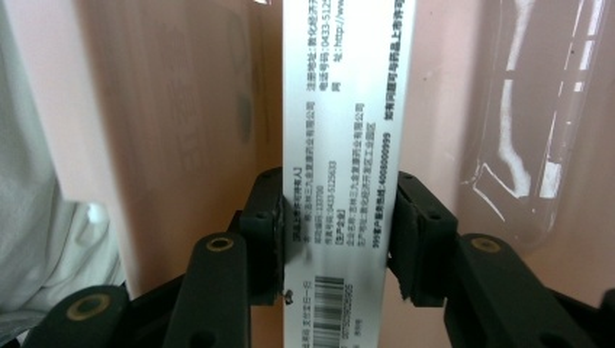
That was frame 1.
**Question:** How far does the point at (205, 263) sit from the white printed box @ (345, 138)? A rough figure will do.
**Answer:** 4 centimetres

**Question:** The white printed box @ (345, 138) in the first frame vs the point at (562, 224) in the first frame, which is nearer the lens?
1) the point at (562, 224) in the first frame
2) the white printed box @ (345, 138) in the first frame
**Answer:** 2

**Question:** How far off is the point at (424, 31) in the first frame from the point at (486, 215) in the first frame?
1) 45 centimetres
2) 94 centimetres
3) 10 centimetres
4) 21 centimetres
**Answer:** 3

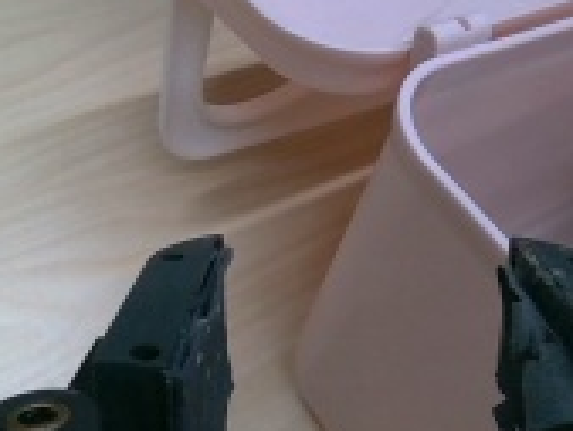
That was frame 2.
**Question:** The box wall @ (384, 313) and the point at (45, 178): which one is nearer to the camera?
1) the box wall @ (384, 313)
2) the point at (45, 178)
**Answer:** 1

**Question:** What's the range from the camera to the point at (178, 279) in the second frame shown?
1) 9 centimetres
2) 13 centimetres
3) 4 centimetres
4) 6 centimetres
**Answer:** 1

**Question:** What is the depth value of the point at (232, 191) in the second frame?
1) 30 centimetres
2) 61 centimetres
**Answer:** 1

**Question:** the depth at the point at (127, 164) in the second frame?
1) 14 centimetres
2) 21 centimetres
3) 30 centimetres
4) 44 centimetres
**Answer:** 3

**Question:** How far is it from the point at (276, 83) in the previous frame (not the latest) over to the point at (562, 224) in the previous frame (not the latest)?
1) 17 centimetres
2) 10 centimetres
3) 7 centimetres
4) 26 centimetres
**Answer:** 1

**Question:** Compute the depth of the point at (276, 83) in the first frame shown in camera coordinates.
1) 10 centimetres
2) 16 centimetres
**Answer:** 2

